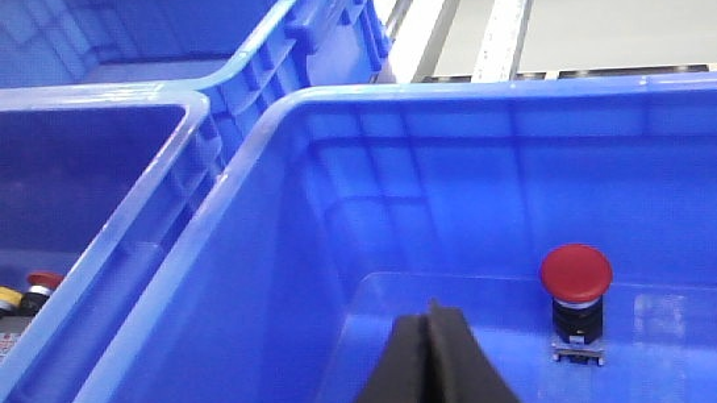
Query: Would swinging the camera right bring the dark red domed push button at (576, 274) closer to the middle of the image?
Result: Yes.
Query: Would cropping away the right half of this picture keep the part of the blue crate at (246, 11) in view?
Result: Yes.
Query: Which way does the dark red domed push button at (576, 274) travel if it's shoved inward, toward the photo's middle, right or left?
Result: Left.
